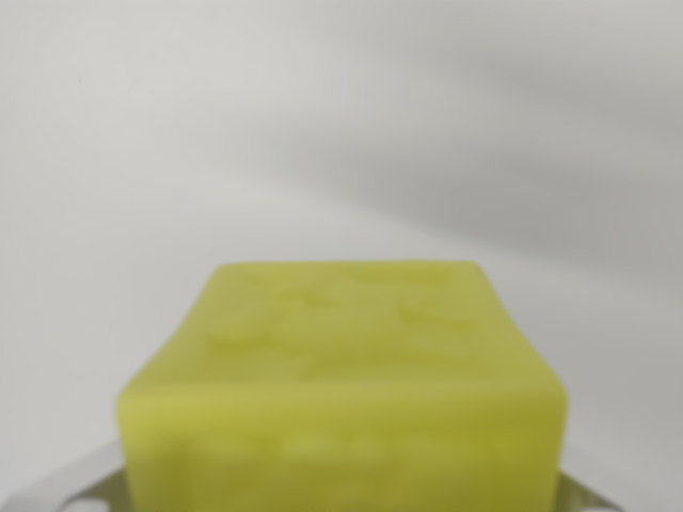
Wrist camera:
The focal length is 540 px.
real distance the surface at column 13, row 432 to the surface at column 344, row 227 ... 29.6 cm
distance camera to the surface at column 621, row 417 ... 39.8 cm
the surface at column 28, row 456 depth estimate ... 41.5 cm
